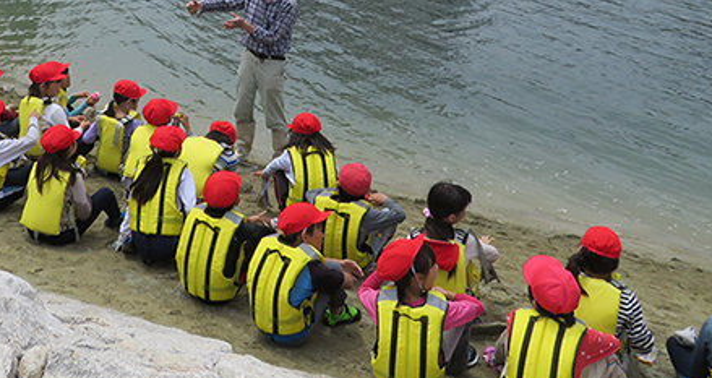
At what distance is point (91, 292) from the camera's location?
6.43 metres

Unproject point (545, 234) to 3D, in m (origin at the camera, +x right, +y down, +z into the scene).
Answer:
(1.76, 0.41, 9.31)

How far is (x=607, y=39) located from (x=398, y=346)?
11.5 m

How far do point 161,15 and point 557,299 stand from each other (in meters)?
12.1

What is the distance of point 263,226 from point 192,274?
1.98ft

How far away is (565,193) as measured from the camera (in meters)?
10.3

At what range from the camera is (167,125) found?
282 inches

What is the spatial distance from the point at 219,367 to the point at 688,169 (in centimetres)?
788

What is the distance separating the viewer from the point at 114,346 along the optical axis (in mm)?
4644

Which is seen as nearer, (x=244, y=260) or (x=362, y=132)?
(x=244, y=260)

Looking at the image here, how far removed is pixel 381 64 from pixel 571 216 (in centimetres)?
496

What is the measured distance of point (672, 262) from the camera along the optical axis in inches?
357

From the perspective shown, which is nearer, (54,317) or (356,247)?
(54,317)

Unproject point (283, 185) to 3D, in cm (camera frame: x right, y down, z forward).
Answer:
(-62, -3, 785)

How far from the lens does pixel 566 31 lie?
16.3 meters

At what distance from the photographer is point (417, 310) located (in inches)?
222

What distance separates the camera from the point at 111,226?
7.50 m

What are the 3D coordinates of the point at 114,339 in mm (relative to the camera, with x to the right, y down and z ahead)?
(-1290, 811, 4939)

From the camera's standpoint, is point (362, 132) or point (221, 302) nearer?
point (221, 302)

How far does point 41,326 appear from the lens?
14.9 feet

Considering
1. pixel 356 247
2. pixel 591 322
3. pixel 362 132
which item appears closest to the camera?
pixel 591 322

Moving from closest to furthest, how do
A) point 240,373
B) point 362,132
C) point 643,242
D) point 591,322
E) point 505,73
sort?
point 240,373 → point 591,322 → point 643,242 → point 362,132 → point 505,73

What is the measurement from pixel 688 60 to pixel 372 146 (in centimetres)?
630
